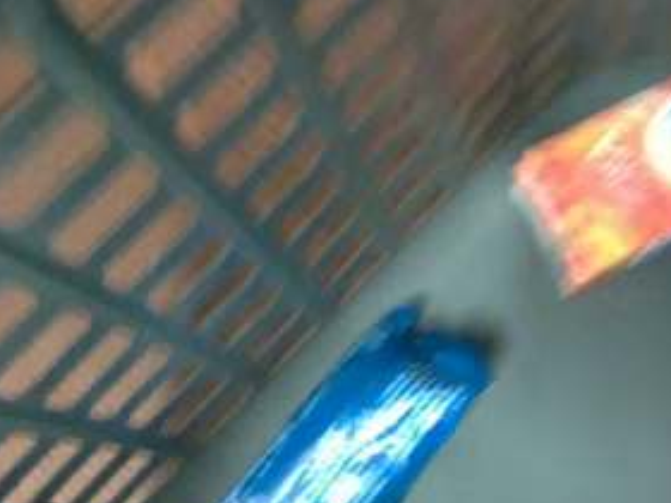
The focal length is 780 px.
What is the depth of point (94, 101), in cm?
14.2
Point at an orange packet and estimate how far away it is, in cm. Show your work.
Position in the image: (629, 180)
Edge pixels: (601, 114), (665, 243)
Apparent size = sqrt((665 - 601)**2 + (243 - 114)**2) = 144 px
Real size ~ 5.6 cm
Distance = focal length * real size / apparent size = 780 * 5.6 / 144 = 30.3 cm
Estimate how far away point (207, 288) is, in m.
0.220
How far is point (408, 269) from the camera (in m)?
0.313
